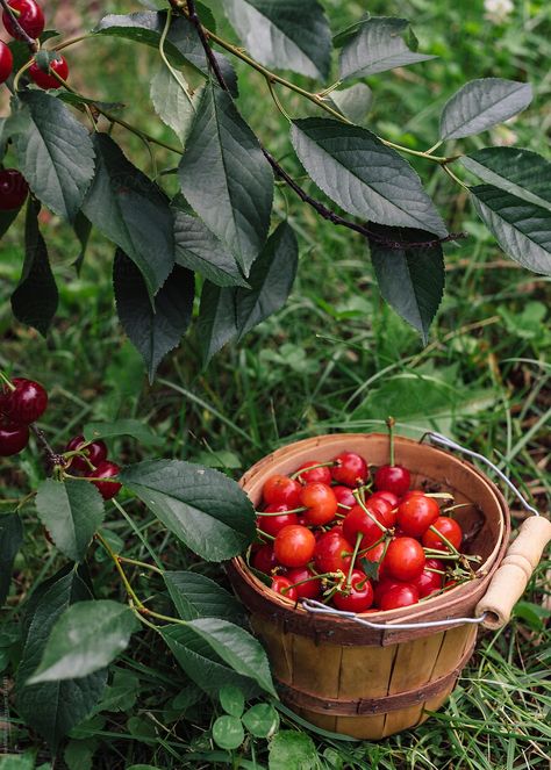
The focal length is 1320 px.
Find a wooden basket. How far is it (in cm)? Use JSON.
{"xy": [356, 652], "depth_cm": 69.2}
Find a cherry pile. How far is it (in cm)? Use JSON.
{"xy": [357, 537], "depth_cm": 74.7}
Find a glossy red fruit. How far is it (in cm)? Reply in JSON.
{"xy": [294, 546], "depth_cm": 73.1}
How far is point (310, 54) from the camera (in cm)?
57.0
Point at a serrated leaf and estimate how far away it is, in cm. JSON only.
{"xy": [228, 177], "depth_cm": 64.1}
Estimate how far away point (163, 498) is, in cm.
69.0
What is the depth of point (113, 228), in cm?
63.8
